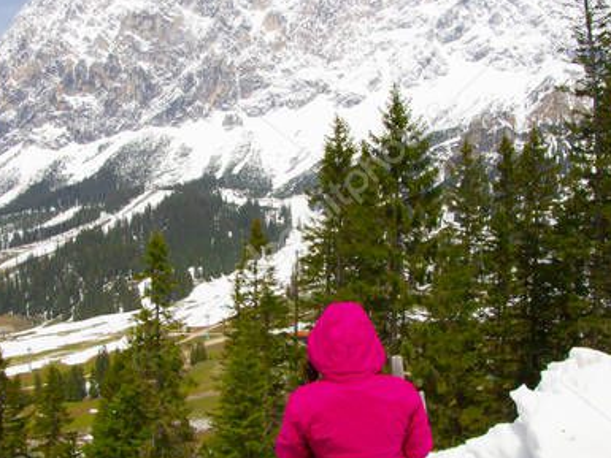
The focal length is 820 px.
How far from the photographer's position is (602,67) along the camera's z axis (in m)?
32.1

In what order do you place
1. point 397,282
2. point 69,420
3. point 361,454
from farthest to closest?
point 69,420 → point 397,282 → point 361,454

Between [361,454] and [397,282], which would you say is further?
[397,282]

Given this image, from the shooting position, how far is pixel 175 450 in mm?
34334

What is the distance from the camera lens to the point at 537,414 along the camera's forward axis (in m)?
8.53

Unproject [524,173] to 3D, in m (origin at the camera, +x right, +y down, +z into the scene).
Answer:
(8.92, -2.19, 34.27)

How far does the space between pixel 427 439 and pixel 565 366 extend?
4019mm

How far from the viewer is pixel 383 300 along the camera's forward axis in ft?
90.1

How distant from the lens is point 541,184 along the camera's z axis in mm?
33836

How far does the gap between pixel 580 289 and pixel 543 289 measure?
184cm

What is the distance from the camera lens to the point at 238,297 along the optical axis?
31.7m

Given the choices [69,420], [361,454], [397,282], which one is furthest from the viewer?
[69,420]

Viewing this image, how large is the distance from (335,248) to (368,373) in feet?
73.8

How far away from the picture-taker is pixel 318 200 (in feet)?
96.4

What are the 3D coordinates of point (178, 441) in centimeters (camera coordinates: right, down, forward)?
(-549, 919, 3434)

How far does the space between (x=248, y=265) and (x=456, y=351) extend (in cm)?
858

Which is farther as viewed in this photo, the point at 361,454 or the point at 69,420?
the point at 69,420

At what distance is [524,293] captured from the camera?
33.2 m

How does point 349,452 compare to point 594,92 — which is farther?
point 594,92

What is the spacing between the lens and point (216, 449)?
93.5 feet

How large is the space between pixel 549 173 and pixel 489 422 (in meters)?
11.2

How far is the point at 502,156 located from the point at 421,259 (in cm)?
970

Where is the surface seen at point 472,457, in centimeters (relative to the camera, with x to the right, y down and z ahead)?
(188, 261, 923)
